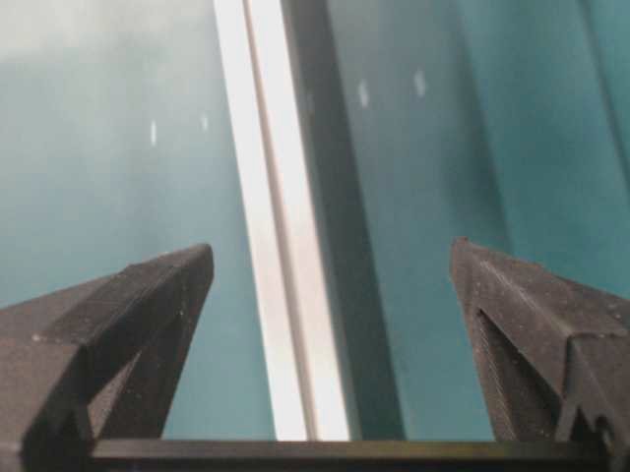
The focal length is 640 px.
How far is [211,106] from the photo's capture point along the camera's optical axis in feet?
1.14

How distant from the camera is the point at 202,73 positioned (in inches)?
13.86

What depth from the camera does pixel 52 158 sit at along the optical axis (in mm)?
362

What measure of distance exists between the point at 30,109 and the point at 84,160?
0.157 ft

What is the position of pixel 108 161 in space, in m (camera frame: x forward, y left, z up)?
(0.356, 0.113, 0.047)

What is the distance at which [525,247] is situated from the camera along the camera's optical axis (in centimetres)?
31.2

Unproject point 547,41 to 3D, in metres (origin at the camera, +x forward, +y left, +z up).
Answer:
(0.315, -0.116, 0.101)

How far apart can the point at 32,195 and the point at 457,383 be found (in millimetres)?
252

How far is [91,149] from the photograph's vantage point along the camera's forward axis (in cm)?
35.9

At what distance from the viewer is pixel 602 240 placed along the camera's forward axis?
307 mm

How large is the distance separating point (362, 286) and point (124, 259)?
0.426 ft

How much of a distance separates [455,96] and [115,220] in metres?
0.19

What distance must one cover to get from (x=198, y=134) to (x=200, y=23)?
0.06m

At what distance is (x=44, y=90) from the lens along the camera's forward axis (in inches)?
14.50

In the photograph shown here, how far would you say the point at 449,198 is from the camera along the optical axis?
0.32 m

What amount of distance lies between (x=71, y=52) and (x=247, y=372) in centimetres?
21.0

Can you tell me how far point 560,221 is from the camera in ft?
1.02

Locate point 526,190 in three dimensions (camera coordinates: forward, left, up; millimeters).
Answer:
(316, -105, 27)
